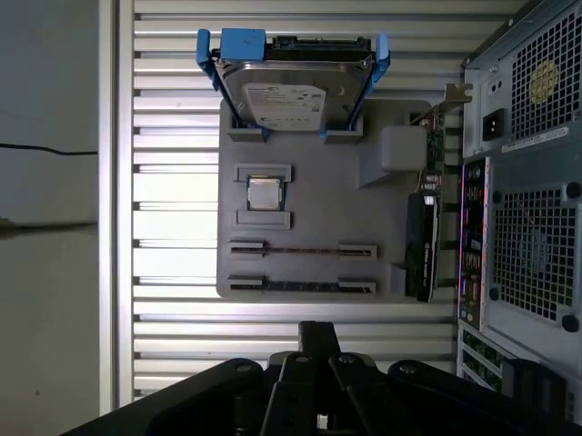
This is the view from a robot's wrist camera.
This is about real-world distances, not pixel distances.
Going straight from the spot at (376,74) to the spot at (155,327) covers 321 millimeters.
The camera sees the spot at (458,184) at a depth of 371 millimeters.
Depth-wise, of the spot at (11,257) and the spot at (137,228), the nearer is the spot at (137,228).
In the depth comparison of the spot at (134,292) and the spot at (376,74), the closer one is the spot at (376,74).
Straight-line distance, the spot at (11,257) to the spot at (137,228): 1081 millimeters.
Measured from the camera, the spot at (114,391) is 377 millimeters away.
